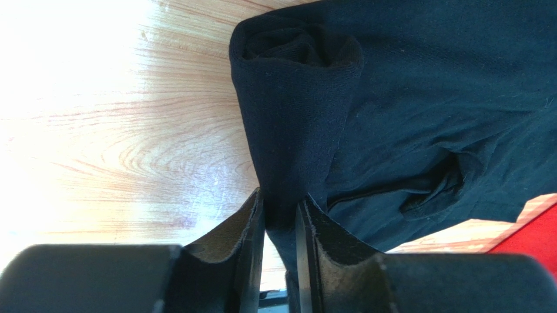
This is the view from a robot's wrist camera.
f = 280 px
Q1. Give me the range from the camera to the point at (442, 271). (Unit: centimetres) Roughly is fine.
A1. 3 centimetres.

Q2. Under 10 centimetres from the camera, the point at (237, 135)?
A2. No.

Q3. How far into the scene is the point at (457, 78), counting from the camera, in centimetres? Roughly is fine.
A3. 16 centimetres.

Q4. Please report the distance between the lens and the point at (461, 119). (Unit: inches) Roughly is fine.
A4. 7 inches.

